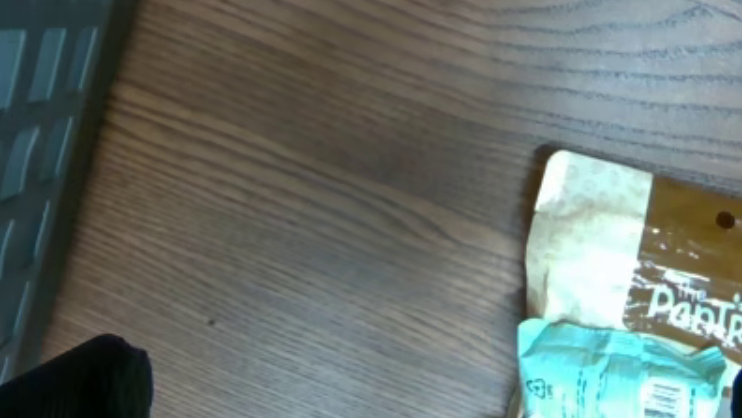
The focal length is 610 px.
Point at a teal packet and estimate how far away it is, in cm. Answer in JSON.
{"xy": [621, 392], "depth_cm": 23.6}
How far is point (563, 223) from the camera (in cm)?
25.0
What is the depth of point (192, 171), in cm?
28.2
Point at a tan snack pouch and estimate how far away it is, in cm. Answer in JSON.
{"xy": [679, 261], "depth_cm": 24.3}
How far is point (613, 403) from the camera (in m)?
0.24
